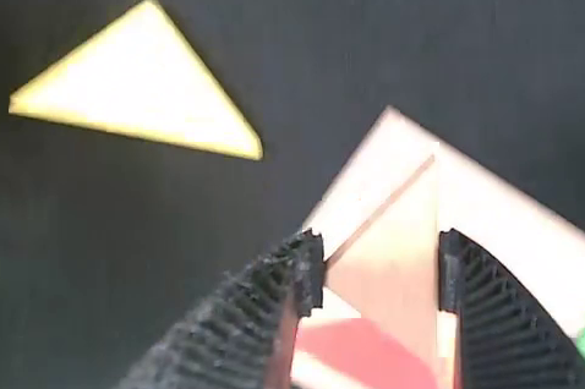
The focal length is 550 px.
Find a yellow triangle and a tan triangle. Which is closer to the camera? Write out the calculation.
Yellow triangle: at (137, 82), depth ≈ 21.8 cm
Tan triangle: at (384, 269), depth ≈ 12.9 cm
Depths: 12.9 < 21.8
Answer: tan triangle
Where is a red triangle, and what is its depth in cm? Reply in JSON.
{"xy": [354, 346], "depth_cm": 24.4}
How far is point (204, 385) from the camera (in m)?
0.084
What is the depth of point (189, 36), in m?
0.217
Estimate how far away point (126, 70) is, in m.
0.218
